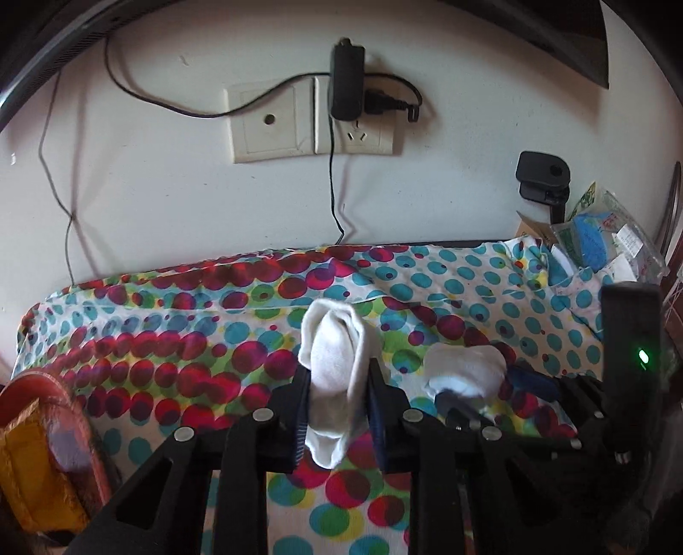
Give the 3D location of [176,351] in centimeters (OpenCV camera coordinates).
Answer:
(-14.9, 5.2, 20.6)

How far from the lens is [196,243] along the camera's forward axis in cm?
28.6

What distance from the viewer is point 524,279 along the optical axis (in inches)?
11.25

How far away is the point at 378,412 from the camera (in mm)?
79

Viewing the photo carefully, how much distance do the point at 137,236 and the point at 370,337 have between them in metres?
0.320

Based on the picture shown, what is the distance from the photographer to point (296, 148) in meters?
0.234

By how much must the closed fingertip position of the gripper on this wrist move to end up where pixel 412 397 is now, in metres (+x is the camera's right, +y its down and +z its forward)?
(0.057, 0.043, 0.052)

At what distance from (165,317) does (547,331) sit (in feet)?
1.372

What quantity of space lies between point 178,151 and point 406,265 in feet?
0.949

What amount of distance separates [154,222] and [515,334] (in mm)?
426

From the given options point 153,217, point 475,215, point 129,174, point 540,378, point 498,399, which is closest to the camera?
point 540,378

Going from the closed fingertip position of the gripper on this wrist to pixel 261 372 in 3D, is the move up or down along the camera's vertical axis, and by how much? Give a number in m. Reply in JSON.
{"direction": "down", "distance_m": 0.027}

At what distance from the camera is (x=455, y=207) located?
12.63 inches

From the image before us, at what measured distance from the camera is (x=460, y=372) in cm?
15.0

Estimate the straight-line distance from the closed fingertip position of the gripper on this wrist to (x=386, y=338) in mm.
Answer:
104

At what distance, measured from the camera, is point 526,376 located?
0.540 ft

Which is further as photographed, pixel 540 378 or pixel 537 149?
pixel 537 149

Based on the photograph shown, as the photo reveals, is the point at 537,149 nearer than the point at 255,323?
No

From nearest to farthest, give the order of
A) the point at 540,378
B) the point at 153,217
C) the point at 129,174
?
the point at 540,378 → the point at 129,174 → the point at 153,217

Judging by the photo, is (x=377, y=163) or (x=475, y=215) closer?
(x=377, y=163)

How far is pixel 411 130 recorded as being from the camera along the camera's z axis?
242mm

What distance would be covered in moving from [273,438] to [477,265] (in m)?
0.322

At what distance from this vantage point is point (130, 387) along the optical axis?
0.565ft

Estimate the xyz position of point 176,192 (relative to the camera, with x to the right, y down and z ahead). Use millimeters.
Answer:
(-180, -114, 239)

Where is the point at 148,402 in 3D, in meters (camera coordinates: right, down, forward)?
(-0.159, 0.091, 0.165)

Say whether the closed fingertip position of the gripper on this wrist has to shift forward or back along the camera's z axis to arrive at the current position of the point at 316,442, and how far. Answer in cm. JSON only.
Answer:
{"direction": "back", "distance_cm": 3.5}

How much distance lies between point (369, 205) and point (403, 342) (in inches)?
6.70
